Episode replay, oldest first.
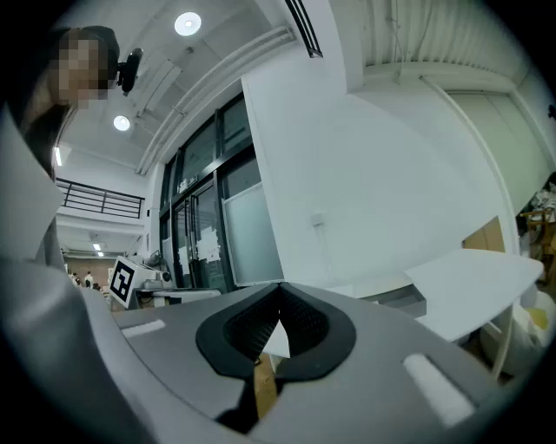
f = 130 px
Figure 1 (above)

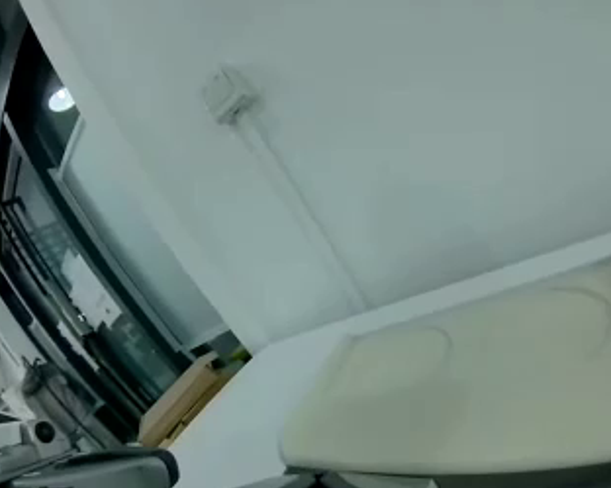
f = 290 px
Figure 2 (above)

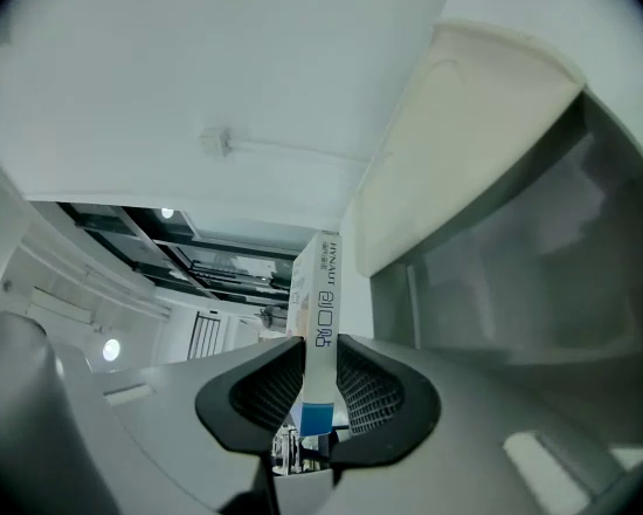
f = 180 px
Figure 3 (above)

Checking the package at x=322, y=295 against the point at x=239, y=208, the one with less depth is the package at x=322, y=295.
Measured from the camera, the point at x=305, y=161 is 1.8 ft away.
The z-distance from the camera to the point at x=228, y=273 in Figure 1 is 5.0 ft.
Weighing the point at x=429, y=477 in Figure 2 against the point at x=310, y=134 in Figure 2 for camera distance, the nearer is the point at x=429, y=477 in Figure 2.
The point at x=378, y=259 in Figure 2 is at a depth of 1.9 ft.
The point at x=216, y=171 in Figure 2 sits 2.1 ft from the camera.
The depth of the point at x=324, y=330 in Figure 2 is 1.9 ft.
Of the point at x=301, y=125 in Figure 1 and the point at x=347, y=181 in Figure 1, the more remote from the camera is the point at x=301, y=125 in Figure 1.
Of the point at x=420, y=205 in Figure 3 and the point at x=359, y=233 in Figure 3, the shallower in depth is the point at x=420, y=205 in Figure 3.
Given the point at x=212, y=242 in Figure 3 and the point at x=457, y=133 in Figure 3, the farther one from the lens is the point at x=212, y=242 in Figure 3.
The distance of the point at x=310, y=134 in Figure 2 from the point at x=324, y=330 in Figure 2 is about 1.2 ft.
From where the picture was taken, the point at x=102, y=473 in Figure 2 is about 0.4 ft away.
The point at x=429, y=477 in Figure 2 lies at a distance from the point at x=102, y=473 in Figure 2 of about 0.6 ft.
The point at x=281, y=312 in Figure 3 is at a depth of 10.2 ft.
